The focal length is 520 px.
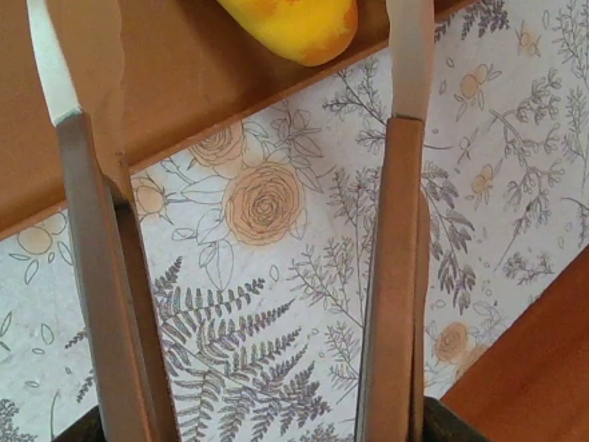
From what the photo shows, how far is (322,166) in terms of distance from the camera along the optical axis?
0.817 feet

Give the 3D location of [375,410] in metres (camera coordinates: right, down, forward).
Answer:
(0.012, 0.028, 0.077)

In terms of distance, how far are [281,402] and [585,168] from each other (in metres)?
0.249

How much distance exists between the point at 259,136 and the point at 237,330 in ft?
0.306

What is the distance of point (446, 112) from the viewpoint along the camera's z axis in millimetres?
280

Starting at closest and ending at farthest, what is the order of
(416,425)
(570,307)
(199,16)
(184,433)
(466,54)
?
1. (416,425)
2. (199,16)
3. (184,433)
4. (466,54)
5. (570,307)

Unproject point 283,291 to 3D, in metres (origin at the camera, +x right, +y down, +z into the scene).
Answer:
(-0.006, 0.035, 0.258)

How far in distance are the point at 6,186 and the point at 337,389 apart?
8.14 inches

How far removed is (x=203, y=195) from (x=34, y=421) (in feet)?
0.398

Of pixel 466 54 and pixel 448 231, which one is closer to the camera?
pixel 466 54

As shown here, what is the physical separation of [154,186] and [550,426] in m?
0.317

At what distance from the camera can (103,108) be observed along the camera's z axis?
9.6cm

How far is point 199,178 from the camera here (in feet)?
0.718

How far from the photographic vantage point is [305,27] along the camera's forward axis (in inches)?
7.48

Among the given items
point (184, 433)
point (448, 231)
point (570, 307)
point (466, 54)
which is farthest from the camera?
point (570, 307)

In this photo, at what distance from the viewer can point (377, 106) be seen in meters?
0.256

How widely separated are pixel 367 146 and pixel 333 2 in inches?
3.31

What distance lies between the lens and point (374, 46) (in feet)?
0.754

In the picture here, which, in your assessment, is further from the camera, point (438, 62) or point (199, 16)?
point (438, 62)

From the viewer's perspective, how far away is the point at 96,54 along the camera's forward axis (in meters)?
0.103

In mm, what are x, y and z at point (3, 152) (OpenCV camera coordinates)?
(-101, -24, 173)

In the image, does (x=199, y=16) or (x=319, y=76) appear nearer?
(x=199, y=16)

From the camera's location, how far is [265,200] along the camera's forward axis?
0.238 meters
